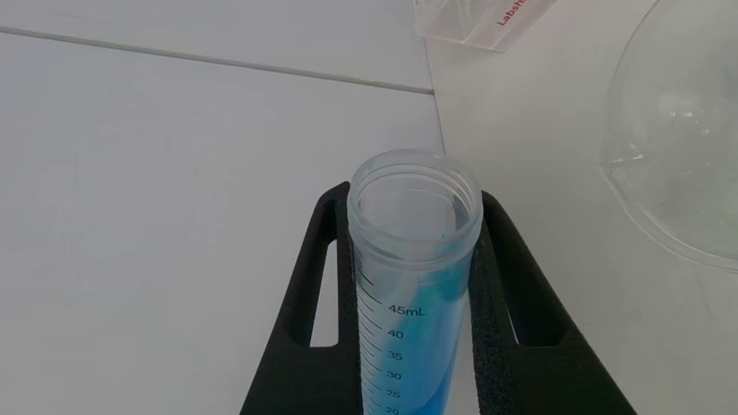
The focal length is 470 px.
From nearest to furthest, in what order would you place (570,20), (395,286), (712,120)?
1. (395,286)
2. (712,120)
3. (570,20)

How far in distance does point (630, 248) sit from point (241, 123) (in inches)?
11.11

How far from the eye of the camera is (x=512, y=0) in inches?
12.30

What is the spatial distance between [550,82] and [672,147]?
108mm

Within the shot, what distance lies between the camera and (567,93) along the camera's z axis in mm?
314

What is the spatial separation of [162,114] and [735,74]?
0.347 m

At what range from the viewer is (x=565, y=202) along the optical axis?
314 millimetres

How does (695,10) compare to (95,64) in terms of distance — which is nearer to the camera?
(695,10)

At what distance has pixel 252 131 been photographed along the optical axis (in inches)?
14.54

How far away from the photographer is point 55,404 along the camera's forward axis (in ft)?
0.857

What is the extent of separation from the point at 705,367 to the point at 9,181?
1.336ft

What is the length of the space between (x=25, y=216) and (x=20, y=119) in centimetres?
7.0

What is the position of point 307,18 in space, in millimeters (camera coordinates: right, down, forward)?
(-56, -172, 432)

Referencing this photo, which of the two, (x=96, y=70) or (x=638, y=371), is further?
(x=96, y=70)

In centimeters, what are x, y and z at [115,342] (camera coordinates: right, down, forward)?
(-15.4, 8.2, 28.2)

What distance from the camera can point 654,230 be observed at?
9.90 inches

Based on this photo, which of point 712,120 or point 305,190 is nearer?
point 712,120

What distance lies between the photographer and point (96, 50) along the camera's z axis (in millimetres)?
350

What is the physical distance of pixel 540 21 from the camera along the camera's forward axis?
33.9 centimetres

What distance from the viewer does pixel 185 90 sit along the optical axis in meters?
0.363

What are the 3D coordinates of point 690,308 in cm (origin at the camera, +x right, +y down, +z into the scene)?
(16.0, 5.0, 23.2)

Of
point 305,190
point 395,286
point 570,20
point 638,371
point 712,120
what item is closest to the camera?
point 395,286

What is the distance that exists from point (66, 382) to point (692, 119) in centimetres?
36.6
